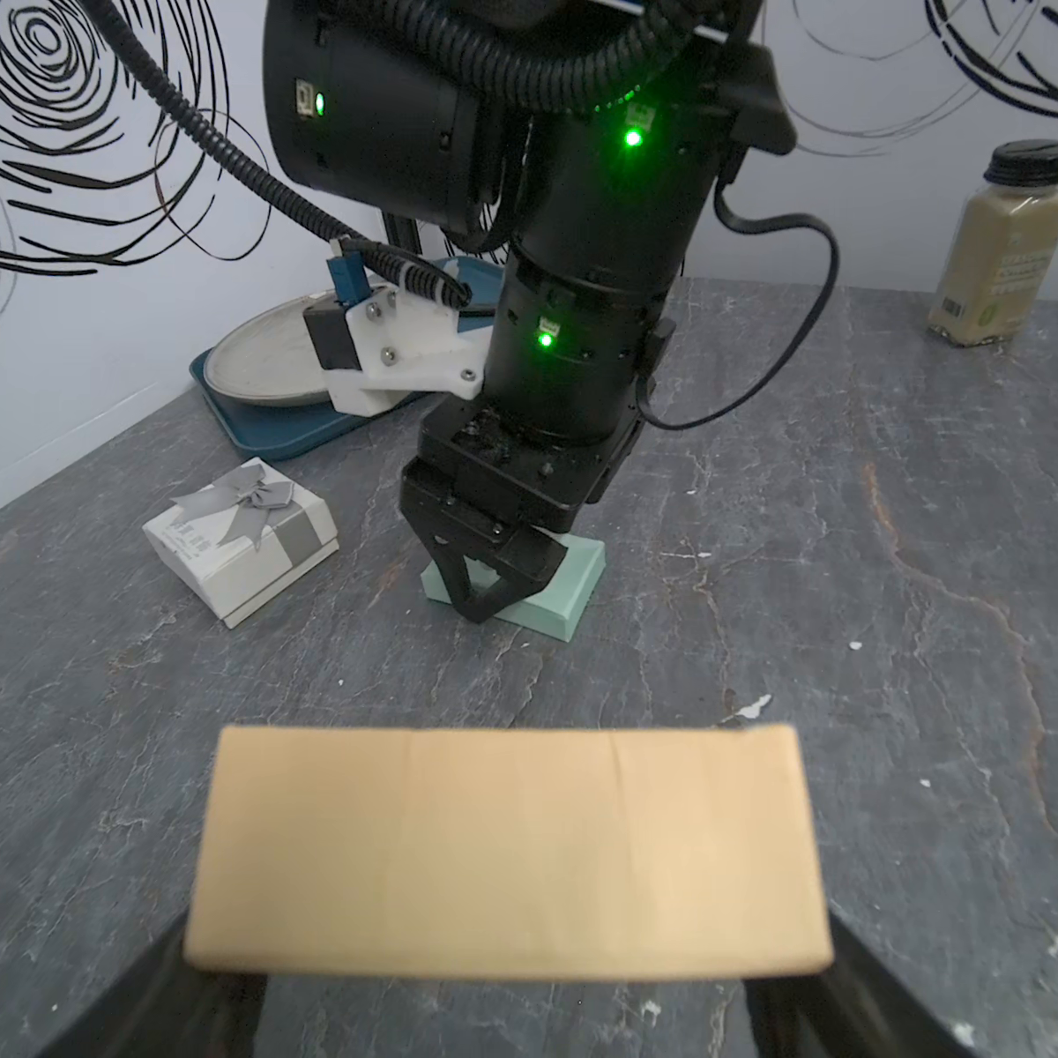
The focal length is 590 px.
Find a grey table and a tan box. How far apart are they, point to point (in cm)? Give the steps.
Grey table: at (951, 642), depth ≈ 25.1 cm
Tan box: at (506, 843), depth ≈ 7.3 cm
Gap across the image ≈ 18.8 cm
Depth gap = 25.1 - 7.3 = 17.8 cm
Straight-line distance = sqrt(gap across the image^2 + depth gap^2) = sqrt(18.8^2 + 17.8^2) = 25.9 cm
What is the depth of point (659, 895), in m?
0.070
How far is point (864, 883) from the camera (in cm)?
19.3
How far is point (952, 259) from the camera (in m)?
0.400
